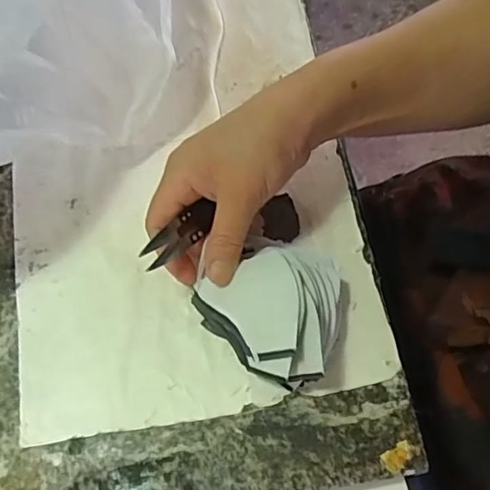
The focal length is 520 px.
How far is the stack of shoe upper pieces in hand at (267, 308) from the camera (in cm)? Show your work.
Edges: (191, 302), (342, 302)
True size ≈ 9.7 cm
Size in the image = 342 - 191 = 151 px
Depth = focal length × true size / size in the image = 520 × 9.7 / 151 = 33.4 cm
